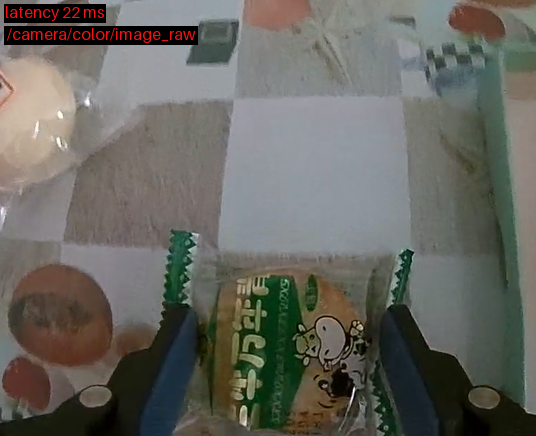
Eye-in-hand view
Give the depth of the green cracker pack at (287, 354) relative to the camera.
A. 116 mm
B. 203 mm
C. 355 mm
A.

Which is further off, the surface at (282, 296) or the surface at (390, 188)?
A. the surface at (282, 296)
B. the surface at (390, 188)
B.

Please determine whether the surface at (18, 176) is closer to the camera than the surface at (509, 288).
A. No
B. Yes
A.

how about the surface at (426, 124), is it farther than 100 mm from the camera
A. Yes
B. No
A.

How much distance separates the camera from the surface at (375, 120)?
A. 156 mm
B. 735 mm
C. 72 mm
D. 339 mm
A.

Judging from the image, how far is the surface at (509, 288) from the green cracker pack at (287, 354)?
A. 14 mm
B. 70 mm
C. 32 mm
B.

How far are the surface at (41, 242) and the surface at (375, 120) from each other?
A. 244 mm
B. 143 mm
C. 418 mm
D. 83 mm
B.

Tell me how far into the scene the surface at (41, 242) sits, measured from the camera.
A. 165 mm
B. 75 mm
A.

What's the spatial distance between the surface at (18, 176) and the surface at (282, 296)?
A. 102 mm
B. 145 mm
A.

